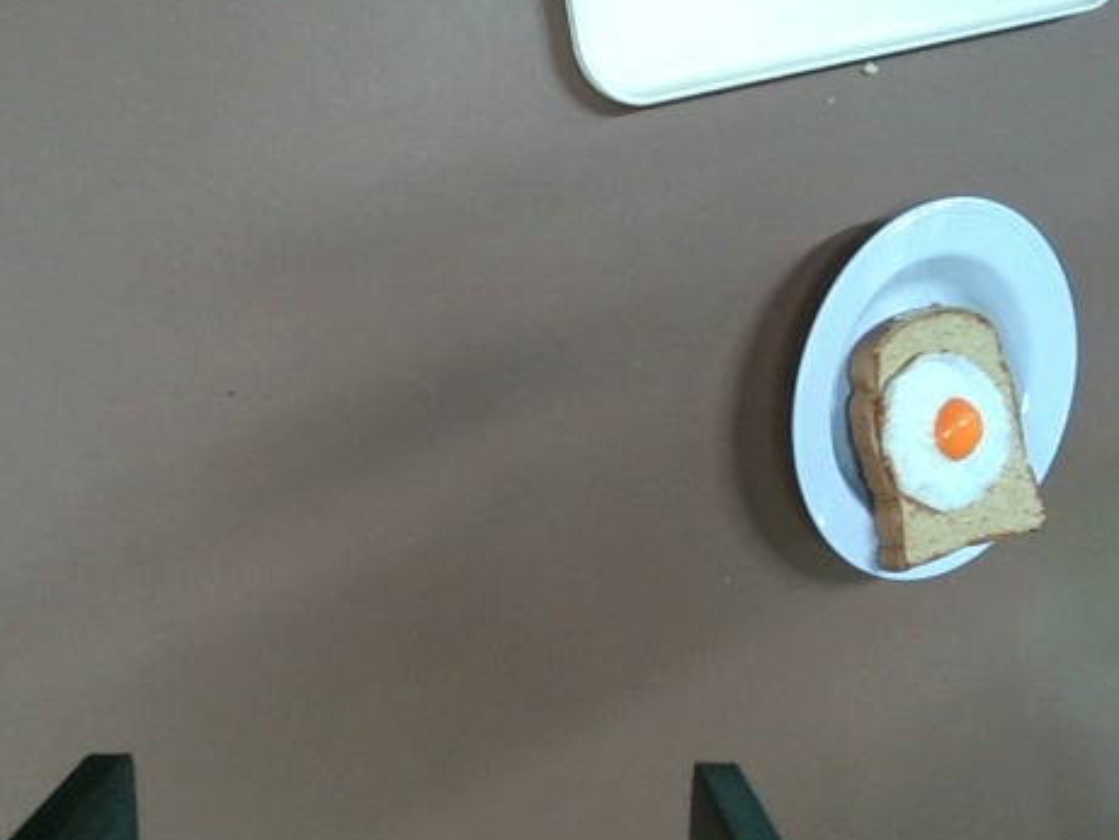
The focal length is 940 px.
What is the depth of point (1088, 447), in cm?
64.6
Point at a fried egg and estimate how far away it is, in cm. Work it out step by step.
Pixel: (947, 413)
Opposite edges: (941, 508), (952, 355)
Span in the image = sqrt((952 - 941)^2 + (508 - 355)^2) = 153 px
Real span ≈ 8.7 cm
Distance = focal length * real span / span in the image = 940 * 8.7 / 153 = 53.5 cm
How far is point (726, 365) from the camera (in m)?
0.513
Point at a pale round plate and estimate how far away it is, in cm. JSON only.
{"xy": [964, 253], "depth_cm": 52.6}
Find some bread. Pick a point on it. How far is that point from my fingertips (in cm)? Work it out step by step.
Where the fingertips would meet: pixel (414, 815), depth ≈ 16.4 cm
Bread: pixel (916, 532), depth ≈ 52.7 cm
Ahead = object depth - fingertip depth = 52.7 - 16.4 = 36.3 cm
Right of the fingertips ≈ 25.9 cm
Down from the fingertips ≈ -2.1 cm
Total distance = sqrt(ahead^2 + right^2 + down^2) = sqrt(36.3^2 + 25.9^2 + (-2.1)^2) = 44.6 cm
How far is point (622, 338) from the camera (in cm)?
48.3
